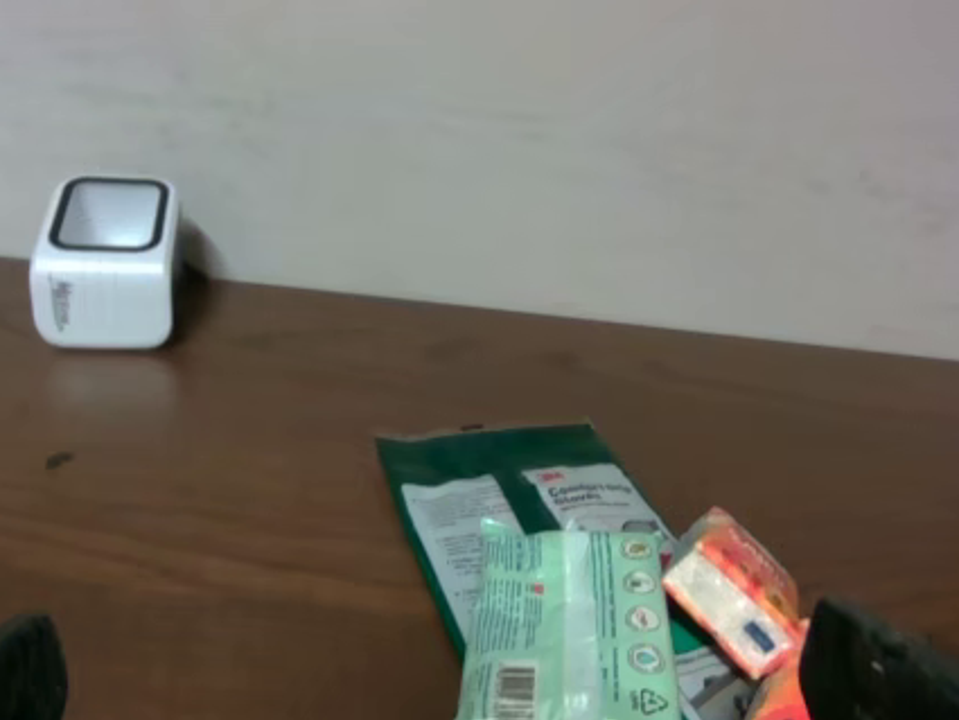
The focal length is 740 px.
If the white barcode scanner got shoved toward the pale green wipes pack, would it move to the right from the camera's view?
=> Yes.
If this photo were flipped horizontally, left to right, would the dark green package be on the right or left side of the white barcode scanner?
=> Left.
If a point cloud filter discards everything beyond a cutoff distance, which of the pale green wipes pack or the white barcode scanner could survive while the other is cut?
=> The pale green wipes pack.
